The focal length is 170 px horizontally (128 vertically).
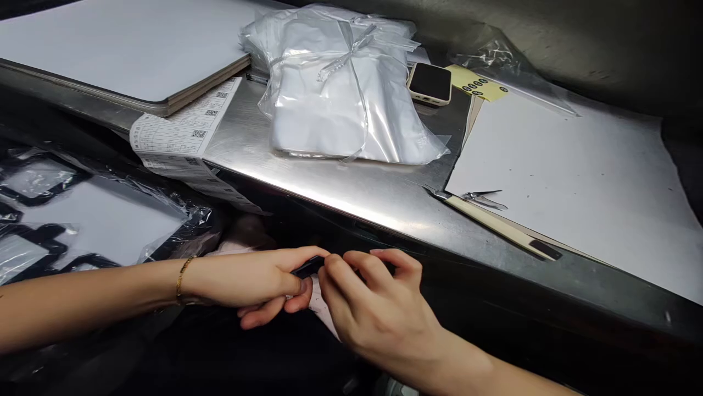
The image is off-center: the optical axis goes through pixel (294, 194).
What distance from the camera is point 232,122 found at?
230 millimetres

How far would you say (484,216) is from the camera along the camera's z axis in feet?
0.64

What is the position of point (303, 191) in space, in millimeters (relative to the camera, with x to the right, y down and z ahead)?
(10, -5, 192)

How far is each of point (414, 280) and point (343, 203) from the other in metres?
0.10

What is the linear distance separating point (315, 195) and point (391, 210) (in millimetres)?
87

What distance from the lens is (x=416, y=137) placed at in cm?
22.7

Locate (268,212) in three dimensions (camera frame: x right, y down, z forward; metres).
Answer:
(-0.087, 0.083, 0.585)

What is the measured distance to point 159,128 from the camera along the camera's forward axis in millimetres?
206

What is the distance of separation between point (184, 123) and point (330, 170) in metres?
0.20

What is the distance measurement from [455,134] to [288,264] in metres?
0.34

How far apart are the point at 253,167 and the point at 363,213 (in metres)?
0.14

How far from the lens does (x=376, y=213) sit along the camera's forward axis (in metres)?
0.19

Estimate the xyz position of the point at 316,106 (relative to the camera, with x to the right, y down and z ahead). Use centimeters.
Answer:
(3.1, -15.7, 23.5)

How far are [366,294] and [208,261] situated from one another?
0.10 m

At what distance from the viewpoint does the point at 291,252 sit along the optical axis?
0.465 ft

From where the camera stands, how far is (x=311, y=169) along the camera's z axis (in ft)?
0.69

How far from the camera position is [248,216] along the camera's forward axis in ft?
1.73

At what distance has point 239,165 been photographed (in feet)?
0.66
